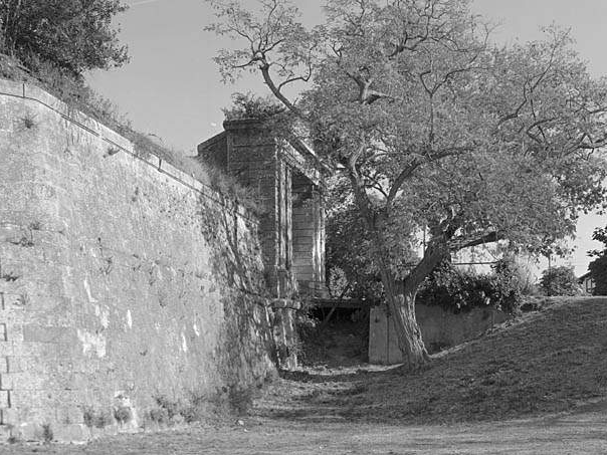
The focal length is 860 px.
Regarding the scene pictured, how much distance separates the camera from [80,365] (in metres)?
10.6

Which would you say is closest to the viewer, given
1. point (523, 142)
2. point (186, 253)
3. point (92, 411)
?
point (92, 411)

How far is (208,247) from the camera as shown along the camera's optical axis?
16.9 m

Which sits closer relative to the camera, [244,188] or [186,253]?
[186,253]

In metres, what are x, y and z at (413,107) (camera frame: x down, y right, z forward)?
(-2.47, 2.27, 17.72)

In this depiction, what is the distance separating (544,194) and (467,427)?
18.9 ft

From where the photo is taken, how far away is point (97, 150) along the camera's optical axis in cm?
1250

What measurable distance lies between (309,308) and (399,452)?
13039mm

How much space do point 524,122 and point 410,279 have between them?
426 cm

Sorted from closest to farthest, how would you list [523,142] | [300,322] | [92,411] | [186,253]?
[92,411] < [186,253] < [523,142] < [300,322]

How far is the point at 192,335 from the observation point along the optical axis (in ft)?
48.3

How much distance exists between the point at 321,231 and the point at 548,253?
8.47m

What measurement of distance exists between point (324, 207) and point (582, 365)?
24.0ft

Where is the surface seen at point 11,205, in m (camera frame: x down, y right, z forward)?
(-0.27, -3.57, 10.43)

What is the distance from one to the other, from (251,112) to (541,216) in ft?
25.1

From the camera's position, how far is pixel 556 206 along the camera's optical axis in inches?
699

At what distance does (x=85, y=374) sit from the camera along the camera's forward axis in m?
10.7

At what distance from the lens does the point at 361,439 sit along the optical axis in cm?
1199

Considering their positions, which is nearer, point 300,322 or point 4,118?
point 4,118

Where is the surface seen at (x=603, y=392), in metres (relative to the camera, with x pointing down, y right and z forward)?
(2.86, 5.21, 14.99)

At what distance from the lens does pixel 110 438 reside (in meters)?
10.5

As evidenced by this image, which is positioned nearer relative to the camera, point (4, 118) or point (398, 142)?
point (4, 118)

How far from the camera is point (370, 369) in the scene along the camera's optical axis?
22.2 meters
